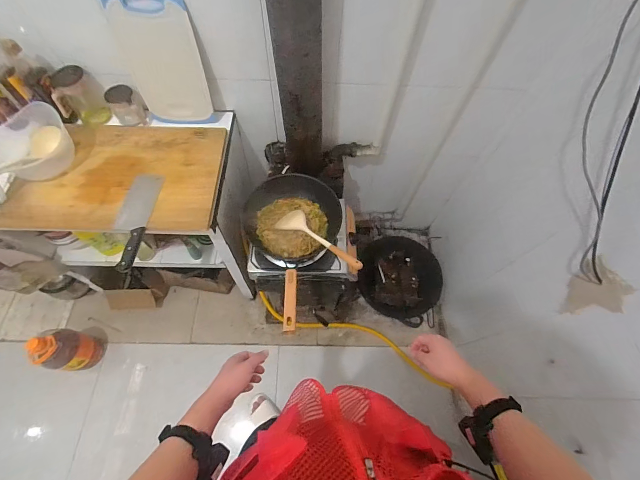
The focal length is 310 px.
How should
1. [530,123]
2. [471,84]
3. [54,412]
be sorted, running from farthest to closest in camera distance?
1. [54,412]
2. [530,123]
3. [471,84]

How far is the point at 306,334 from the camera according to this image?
1.501 m

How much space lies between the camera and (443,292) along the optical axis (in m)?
1.581

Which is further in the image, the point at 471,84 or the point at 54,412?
the point at 54,412

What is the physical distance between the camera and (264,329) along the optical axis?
152.1 cm

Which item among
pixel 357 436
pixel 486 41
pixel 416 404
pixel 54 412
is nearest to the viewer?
pixel 357 436

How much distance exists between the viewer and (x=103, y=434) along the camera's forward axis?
1327 mm

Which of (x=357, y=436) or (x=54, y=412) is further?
(x=54, y=412)

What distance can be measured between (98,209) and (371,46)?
876 mm

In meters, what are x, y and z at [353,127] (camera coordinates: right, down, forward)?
(0.119, -0.394, 1.082)

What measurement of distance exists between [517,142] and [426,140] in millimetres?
312

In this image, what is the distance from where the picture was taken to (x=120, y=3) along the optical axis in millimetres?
775

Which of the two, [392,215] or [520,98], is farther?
[392,215]

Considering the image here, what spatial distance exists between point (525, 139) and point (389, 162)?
45.9 cm

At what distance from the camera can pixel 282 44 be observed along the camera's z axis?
2.394 feet

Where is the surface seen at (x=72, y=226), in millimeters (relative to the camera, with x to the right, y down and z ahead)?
(-704, -37, 875)

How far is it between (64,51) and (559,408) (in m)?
1.699

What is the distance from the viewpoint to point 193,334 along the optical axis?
1.513 meters

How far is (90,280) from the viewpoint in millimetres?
1380

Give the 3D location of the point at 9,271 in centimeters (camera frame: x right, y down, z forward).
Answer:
(-108.4, 10.9, 107.6)

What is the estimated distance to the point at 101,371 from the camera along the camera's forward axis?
1.386 meters

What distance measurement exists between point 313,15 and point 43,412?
6.941ft

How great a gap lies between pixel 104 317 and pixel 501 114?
6.366 feet
